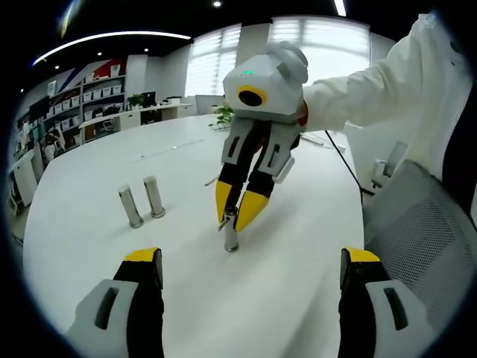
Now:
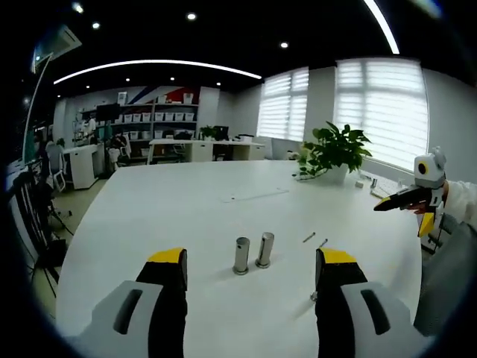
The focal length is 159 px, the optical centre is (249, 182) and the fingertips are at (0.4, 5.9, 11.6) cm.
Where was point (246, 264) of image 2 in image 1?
[139, 217]
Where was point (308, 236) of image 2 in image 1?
[212, 180]
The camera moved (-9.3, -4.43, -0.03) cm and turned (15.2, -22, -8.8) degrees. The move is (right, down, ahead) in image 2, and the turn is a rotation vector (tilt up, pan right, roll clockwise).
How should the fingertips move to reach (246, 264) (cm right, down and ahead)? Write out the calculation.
Match in image 1: (139, 217)
Lens distortion: too large to triangulate
Depth ~ 22.8 cm
Right of the camera ~ -0.5 cm
Down from the camera ~ 12.9 cm
From the fingertips = (right, down, depth) - fingertips = (-0.5, 12.9, 22.8) - (0.4, 5.9, 11.6) = (-0.9, 7.0, 11.2) cm
Between the fingers? no
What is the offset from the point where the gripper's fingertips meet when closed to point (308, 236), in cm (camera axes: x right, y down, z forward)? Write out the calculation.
Match in image 1: (212, 180)
Lens distortion: too large to triangulate
Depth ~ 33.7 cm
Right of the camera ~ 13.9 cm
Down from the camera ~ 12.6 cm
From the fingertips = (right, down, depth) - fingertips = (13.9, 12.6, 33.7) - (0.4, 5.9, 11.6) = (13.5, 6.7, 22.1) cm
Between the fingers? no
